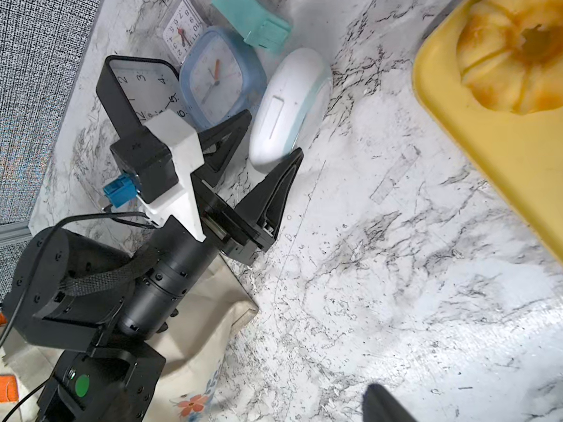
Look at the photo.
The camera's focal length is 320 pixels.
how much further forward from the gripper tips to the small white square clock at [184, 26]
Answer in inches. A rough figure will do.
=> 15 in
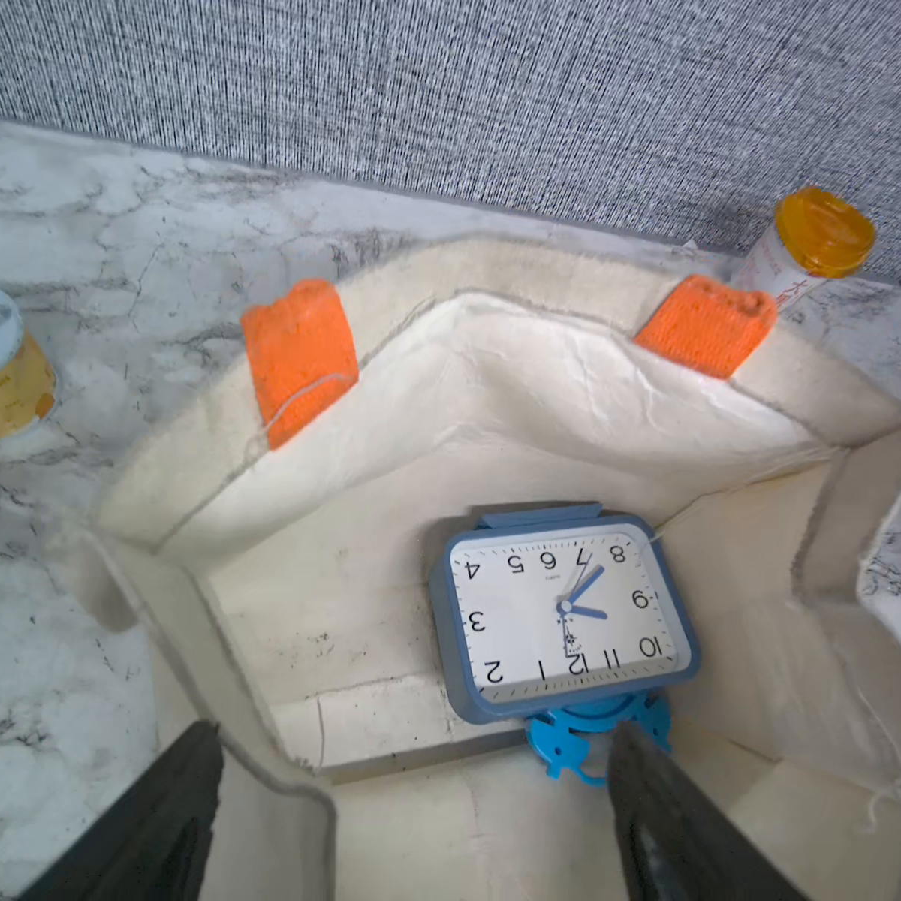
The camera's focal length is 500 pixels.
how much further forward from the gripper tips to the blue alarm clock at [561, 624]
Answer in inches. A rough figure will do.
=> 6 in
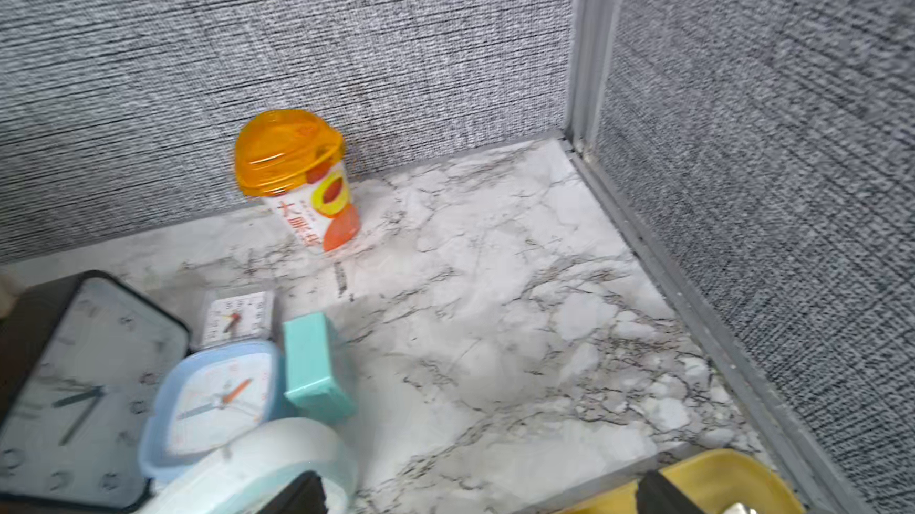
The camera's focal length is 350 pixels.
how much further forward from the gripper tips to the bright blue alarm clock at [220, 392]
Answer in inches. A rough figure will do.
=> 6 in
